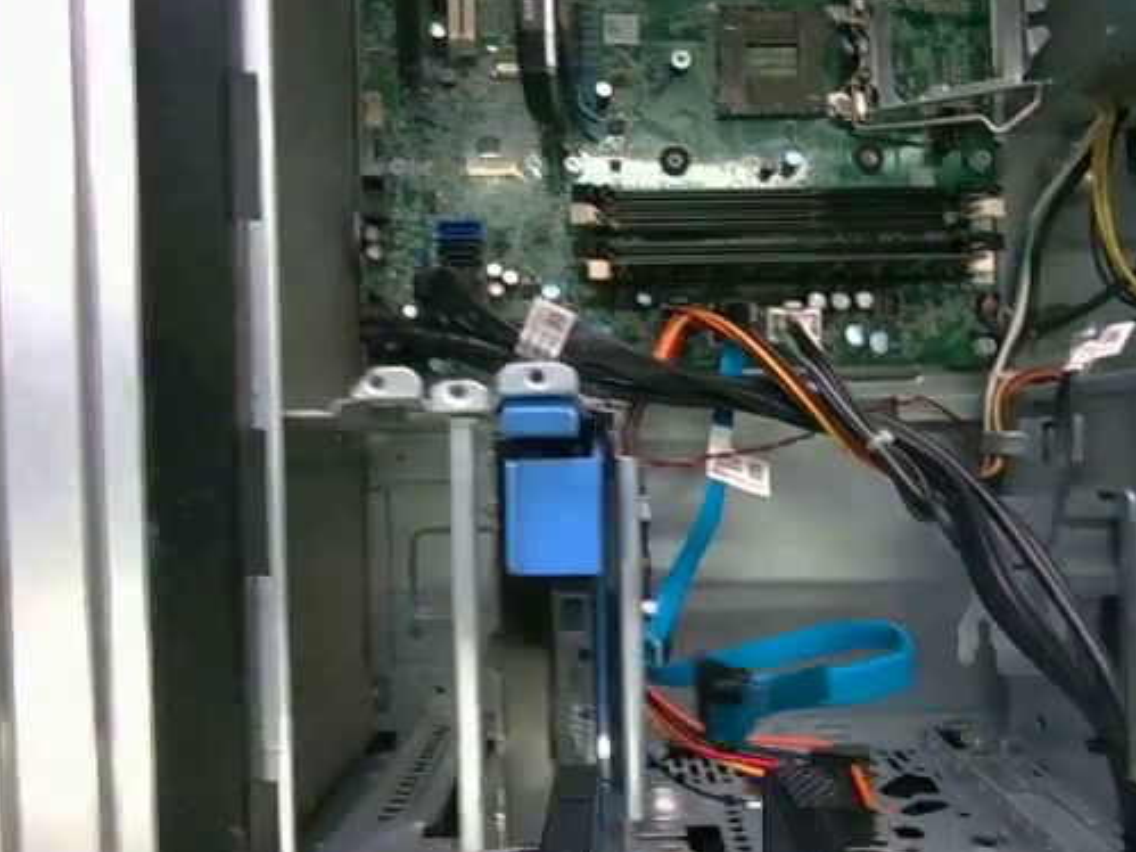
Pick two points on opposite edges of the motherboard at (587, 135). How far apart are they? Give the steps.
Physical span ≈ 24.3 cm
Edge pixels: (363, 135), (998, 135)
Span in pixels = 998 − 363 = 635 px
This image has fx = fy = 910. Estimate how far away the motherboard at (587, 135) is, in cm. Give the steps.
Distance = focal length × physical span ÷ span in pixels = 910 × 24.3 ÷ 635 = 34.8 cm
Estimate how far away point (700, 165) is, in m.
0.34
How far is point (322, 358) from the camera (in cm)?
28.0
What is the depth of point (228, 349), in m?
0.19
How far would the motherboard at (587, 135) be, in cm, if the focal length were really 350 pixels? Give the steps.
Distance = focal length × physical span ÷ span in pixels = 350 × 24.3 ÷ 635 = 13.4 cm
